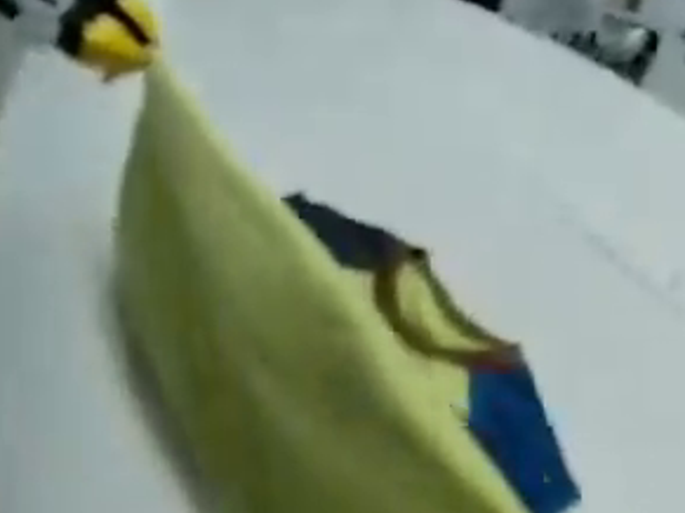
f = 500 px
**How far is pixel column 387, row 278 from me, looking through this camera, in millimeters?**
Roughly 383 millimeters from the viewpoint.

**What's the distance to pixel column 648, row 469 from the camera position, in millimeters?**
It's 259 millimeters away.

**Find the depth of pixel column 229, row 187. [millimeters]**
190 millimeters or so.

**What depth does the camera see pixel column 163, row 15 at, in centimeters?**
Pixel column 163, row 15 sits about 95.8 centimeters away.

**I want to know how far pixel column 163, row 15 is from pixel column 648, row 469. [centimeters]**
roughly 115.0 centimeters

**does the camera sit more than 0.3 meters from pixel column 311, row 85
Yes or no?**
Yes.

